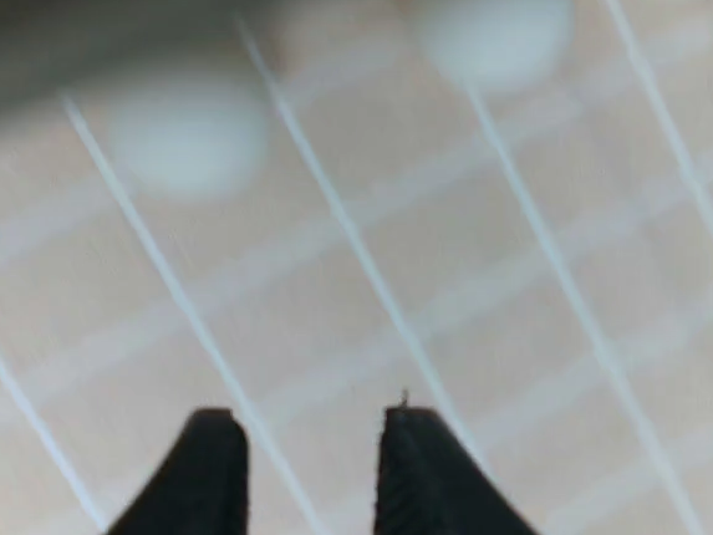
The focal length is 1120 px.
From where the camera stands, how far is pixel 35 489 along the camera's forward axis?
11.06 inches

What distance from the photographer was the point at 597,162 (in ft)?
1.020

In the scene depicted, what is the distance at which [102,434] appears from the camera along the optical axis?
283 mm

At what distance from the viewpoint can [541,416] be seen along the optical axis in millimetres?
321

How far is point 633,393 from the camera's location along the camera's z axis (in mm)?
329

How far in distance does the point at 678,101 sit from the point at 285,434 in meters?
0.141

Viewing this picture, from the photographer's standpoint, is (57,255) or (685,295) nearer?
(57,255)

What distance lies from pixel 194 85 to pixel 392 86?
2.10 inches

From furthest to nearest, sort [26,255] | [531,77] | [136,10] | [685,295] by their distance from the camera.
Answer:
[685,295]
[531,77]
[26,255]
[136,10]

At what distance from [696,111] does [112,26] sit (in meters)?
0.196

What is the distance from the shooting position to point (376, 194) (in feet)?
0.962

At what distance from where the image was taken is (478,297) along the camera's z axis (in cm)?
30.8

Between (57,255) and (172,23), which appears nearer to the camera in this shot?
(172,23)

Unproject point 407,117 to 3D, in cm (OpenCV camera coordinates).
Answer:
(1.3, -3.9, 29.2)

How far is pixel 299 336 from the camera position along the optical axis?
29.4cm

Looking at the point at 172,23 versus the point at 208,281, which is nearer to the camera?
the point at 172,23

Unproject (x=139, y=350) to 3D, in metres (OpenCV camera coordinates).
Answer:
(-0.055, 0.021, 0.282)

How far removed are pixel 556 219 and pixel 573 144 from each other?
0.021 m

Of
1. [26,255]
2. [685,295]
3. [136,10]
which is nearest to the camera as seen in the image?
[136,10]

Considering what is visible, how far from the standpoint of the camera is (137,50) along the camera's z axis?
0.174 m

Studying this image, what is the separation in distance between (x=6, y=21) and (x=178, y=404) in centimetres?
13.5

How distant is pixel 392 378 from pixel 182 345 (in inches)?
2.30

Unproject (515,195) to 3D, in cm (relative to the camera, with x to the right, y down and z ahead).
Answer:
(4.3, -1.9, 30.5)
